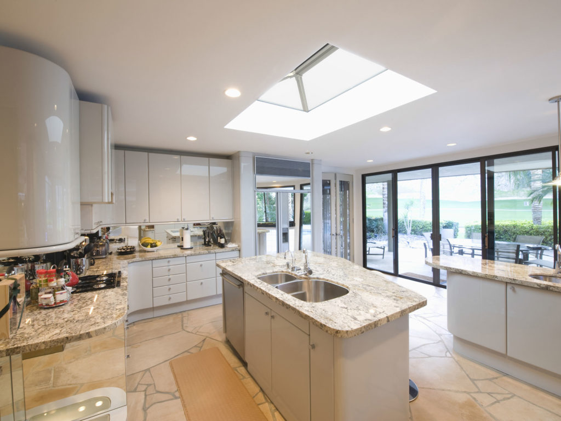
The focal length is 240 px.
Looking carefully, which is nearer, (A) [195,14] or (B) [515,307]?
(A) [195,14]

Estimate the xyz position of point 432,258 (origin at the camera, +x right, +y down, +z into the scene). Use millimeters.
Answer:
(1803, 568, 2883)

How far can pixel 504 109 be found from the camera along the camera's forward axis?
2.35m

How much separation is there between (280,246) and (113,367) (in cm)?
284

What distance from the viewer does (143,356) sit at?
8.43ft

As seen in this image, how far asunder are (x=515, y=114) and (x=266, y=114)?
8.69 ft

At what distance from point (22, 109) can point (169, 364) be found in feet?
7.81

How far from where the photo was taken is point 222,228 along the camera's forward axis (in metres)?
4.55

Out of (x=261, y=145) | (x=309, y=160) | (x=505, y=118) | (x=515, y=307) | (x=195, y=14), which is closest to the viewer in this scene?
(x=195, y=14)

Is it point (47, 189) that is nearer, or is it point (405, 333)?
point (47, 189)

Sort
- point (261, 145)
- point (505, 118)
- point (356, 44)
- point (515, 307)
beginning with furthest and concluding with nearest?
1. point (261, 145)
2. point (505, 118)
3. point (515, 307)
4. point (356, 44)

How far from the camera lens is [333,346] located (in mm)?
1310

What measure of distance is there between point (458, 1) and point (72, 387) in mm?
3637

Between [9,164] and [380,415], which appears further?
[380,415]

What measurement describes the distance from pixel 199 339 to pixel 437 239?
4.51 metres

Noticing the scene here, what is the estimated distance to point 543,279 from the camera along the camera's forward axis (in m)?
2.22

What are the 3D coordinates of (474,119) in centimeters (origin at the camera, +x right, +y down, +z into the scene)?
(207, -97, 259)

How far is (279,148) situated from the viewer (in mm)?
3852

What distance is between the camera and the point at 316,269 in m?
2.47

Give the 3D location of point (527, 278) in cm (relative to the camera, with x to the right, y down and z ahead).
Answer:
(215, 59, 212)

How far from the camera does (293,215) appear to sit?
15.5 feet

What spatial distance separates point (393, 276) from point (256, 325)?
435cm

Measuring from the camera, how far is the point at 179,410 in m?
1.88
